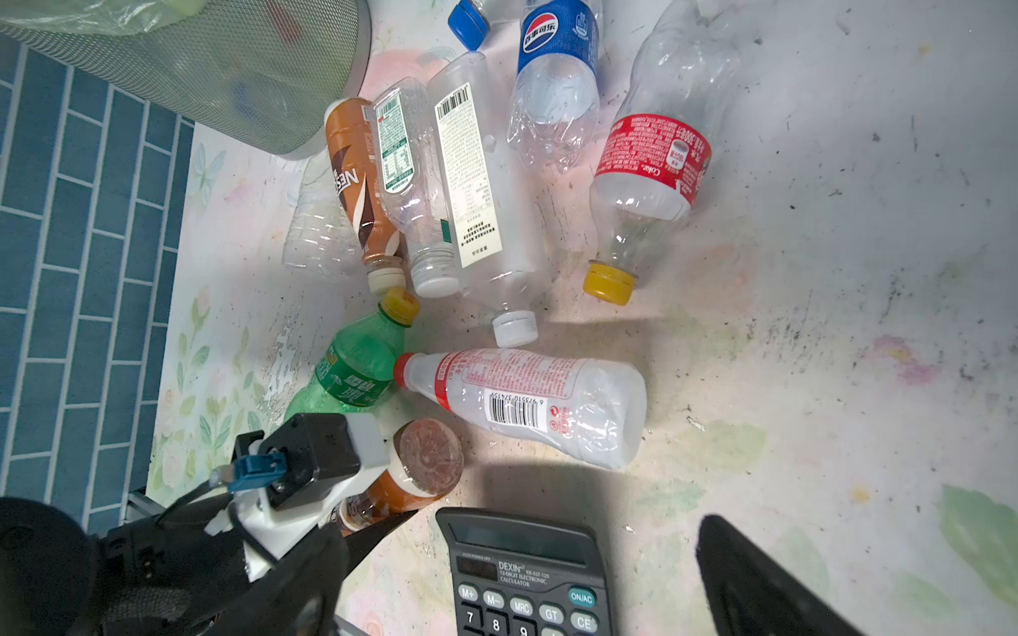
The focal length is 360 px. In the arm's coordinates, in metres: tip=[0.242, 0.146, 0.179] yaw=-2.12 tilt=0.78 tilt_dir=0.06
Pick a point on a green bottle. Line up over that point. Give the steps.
Green bottle: at (351, 378)
Going straight down, the gripper lands at: (616, 462)
Error right in the picture ≈ -0.213 m
Error up in the picture ≈ 0.045 m
Picture right, in the arm's axes = (cos(yaw), sin(yaw)) = (cos(-2.12), sin(-2.12)) = (-0.522, -0.853)
Picture up, in the arm's axes = (-sin(yaw), cos(yaw)) = (0.853, -0.522)
Move = error right × picture right + error up × picture up = -0.213 × (-0.522, -0.853) + 0.045 × (0.853, -0.522) = (0.150, 0.158) m
Goal = tip + move = (0.242, 0.146) + (0.150, 0.158) = (0.392, 0.304) m
Distance to move = √(0.150² + 0.158²) = 0.218 m
Lined up before the move (within 0.02 m)? 0.218 ≥ 0.02, so no
